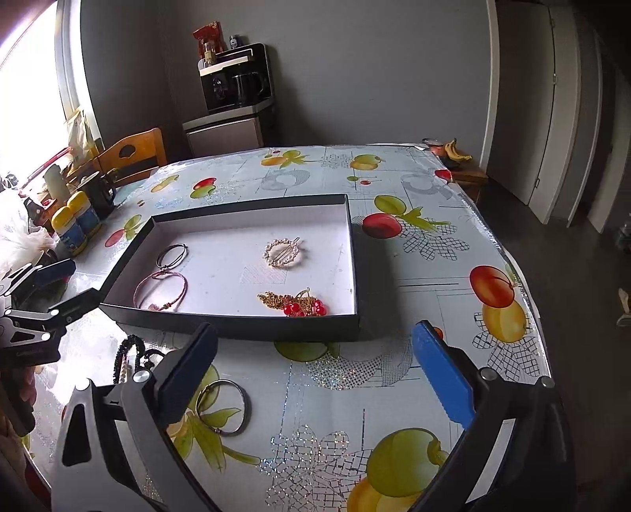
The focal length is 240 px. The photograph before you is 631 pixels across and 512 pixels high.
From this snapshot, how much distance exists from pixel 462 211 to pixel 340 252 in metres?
0.208

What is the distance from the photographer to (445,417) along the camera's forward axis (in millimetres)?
132

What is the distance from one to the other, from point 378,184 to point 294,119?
3.675ft

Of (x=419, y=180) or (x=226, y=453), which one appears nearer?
(x=226, y=453)

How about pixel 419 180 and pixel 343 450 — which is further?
pixel 419 180

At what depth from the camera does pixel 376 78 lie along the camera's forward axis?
101.0cm

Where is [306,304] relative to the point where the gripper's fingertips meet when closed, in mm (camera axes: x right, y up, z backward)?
(-7, -6, -91)

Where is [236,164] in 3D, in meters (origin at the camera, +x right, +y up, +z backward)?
(-0.181, 0.224, -0.527)

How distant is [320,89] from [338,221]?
1.188 meters

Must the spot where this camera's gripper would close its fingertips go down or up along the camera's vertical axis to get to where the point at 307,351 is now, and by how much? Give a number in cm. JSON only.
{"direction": "down", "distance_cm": 4.1}

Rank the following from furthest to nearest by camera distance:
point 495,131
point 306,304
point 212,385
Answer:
point 495,131 → point 306,304 → point 212,385

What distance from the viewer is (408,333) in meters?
0.190

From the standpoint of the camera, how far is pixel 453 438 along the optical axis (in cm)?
11.8

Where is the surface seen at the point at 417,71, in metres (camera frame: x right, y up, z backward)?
(0.570, 1.011, -0.931)

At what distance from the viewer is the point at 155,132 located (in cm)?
60.1

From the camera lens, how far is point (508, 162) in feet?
4.641

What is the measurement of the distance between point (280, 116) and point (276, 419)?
1444 mm

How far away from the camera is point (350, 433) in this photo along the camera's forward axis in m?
0.138

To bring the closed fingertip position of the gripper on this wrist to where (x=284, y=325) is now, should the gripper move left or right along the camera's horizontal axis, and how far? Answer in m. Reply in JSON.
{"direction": "left", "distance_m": 0.022}

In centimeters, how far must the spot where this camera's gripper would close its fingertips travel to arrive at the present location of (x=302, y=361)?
7.4

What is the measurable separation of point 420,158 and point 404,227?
265mm

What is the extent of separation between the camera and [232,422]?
14.9 cm

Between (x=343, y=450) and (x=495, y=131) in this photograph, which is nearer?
(x=343, y=450)

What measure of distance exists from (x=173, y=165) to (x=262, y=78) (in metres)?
0.813

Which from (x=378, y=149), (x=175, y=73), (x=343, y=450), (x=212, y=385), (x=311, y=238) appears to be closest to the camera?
(x=343, y=450)

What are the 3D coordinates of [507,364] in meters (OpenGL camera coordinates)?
(0.173, -0.094, -0.148)

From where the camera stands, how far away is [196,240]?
1.036 ft
